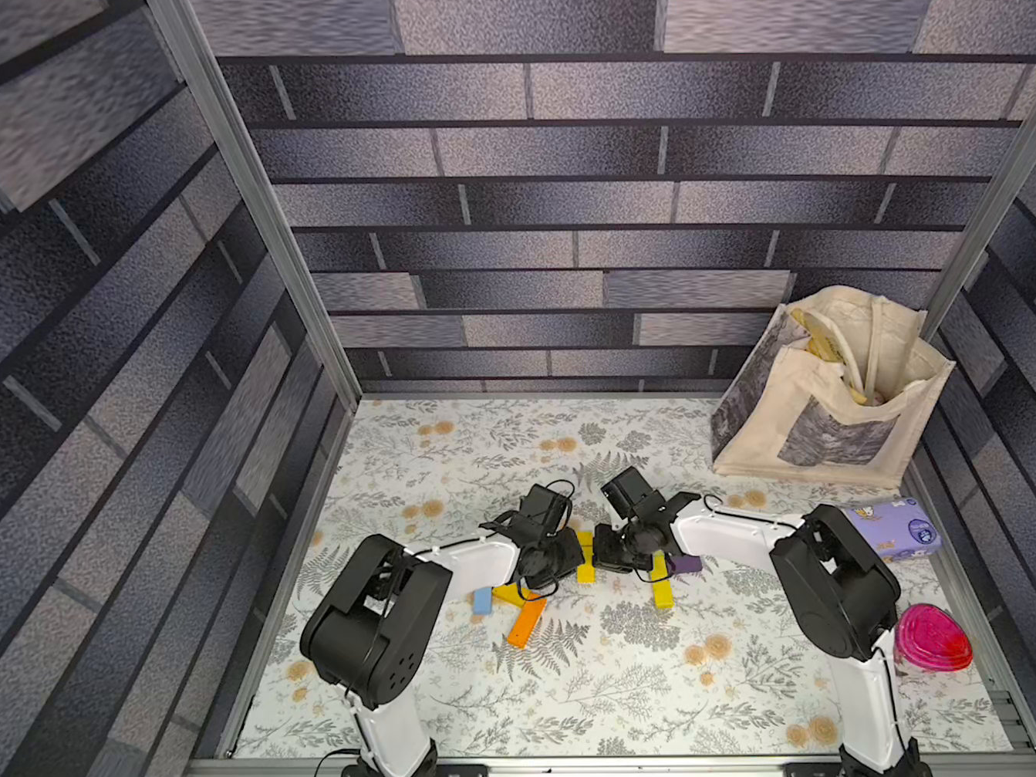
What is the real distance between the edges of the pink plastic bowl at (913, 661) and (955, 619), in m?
0.089
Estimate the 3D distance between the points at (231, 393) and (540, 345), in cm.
56.1
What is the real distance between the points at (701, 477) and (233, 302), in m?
0.857
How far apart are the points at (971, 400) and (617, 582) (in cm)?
71.1
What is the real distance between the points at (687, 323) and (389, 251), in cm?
58.2
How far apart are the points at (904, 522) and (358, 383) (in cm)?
113.2
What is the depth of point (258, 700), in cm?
83.9
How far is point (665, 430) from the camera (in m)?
1.178
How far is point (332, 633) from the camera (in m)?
0.494
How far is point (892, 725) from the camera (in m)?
0.623
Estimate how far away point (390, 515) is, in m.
1.043
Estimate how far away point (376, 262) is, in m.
1.024
